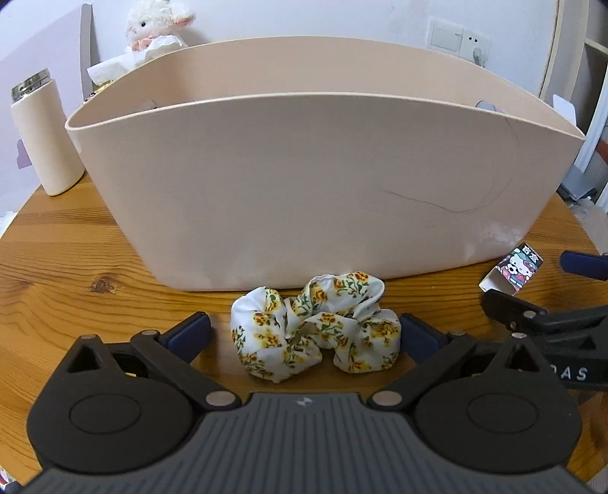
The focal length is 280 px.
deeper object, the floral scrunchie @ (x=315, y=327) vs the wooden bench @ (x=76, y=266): wooden bench
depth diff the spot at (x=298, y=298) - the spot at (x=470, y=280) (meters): -0.04
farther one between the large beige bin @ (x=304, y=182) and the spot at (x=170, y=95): spot at (x=170, y=95)
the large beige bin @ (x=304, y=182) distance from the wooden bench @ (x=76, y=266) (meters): 0.21
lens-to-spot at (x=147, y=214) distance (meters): 0.10
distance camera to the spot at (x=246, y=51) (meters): 0.21
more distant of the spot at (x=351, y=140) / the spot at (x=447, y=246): spot at (x=447, y=246)
